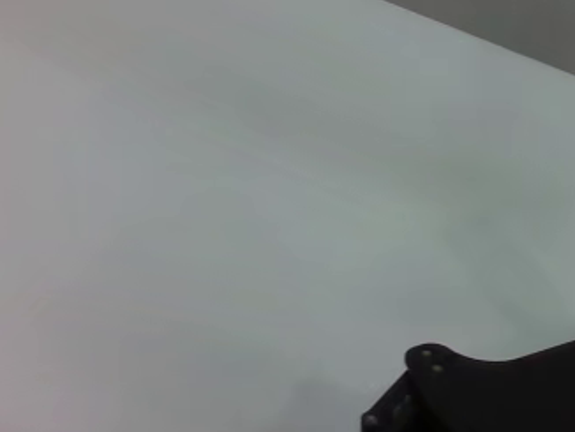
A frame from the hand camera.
- Could you estimate how far the spot at pixel x=39, y=150 is from the camera?
- 55.8 centimetres or so.
- I need to know: is the spot at pixel x=378, y=425 nearer the camera than the spot at pixel x=500, y=53 is? (Y/N)
- Y
- distance camera the spot at pixel x=298, y=36
- That's 71.2 centimetres.
- How much distance separates the camera from the spot at pixel x=217, y=140?
- It's roughly 60.4 centimetres from the lens.
- I need to know which of the spot at pixel x=39, y=74 and the spot at pixel x=249, y=404 is farther from the camera.
- The spot at pixel x=39, y=74 is more distant.
